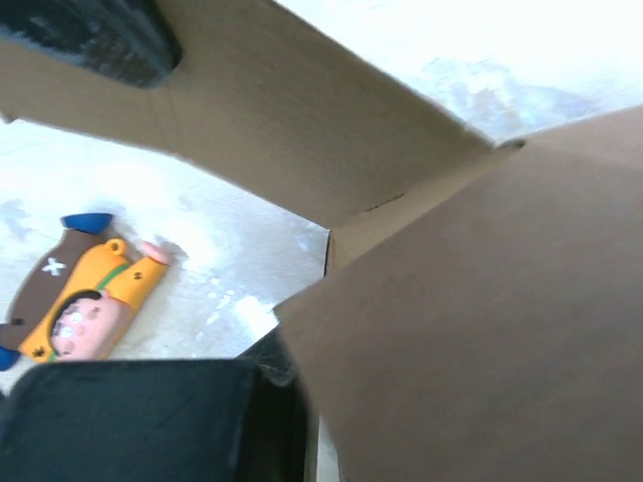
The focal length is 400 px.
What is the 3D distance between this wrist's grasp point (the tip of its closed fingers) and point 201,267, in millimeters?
91

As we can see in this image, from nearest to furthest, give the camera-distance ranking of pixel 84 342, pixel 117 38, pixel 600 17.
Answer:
pixel 117 38 → pixel 84 342 → pixel 600 17

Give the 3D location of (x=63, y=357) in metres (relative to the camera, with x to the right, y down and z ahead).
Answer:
(-0.123, 0.051, 0.181)

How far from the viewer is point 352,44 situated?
0.21 metres

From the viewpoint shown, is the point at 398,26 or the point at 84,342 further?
the point at 398,26

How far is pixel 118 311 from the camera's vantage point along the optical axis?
0.18 metres

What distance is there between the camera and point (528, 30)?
209 millimetres

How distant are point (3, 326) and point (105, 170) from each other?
9.1 cm

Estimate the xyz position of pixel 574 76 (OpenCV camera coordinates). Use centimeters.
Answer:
(13.1, -9.1, 20.9)

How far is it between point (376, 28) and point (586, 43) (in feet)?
0.37

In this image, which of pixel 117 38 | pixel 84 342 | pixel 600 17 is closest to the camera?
pixel 117 38

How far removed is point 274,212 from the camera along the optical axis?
211 mm

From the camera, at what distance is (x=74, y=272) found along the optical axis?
0.607 feet

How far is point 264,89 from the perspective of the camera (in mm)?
71

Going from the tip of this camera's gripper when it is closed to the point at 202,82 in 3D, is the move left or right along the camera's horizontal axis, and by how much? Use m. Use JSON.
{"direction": "left", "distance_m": 0.022}

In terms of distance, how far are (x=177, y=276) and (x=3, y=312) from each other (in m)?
0.10

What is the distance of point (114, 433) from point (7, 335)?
0.21 metres

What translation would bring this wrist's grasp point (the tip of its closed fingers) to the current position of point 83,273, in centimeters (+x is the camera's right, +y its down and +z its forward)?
(-11.5, -0.5, 3.6)

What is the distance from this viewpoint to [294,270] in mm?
211

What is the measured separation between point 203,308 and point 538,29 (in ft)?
0.76

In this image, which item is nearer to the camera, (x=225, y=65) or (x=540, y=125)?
(x=225, y=65)

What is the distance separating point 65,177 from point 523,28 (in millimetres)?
259

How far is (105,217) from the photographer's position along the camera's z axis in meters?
0.20

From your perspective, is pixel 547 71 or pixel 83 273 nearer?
pixel 83 273

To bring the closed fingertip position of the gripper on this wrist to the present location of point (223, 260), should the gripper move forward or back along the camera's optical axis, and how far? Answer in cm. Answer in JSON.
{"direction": "forward", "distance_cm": 6.2}

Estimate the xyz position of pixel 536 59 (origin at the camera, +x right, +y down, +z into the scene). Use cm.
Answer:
(11.0, -10.0, 20.9)

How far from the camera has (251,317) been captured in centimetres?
21.1
